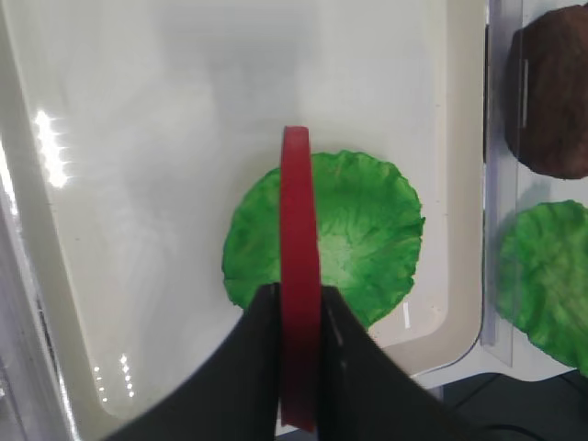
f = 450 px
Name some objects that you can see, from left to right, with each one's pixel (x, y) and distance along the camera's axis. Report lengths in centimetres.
- white plastic tray: [141, 130], 23.5 cm
- green lettuce leaf: [370, 222], 26.1 cm
- clear plastic container: [512, 188], 28.9 cm
- green lettuce leaf: [543, 265], 30.4 cm
- brown burger patty: [546, 89], 24.9 cm

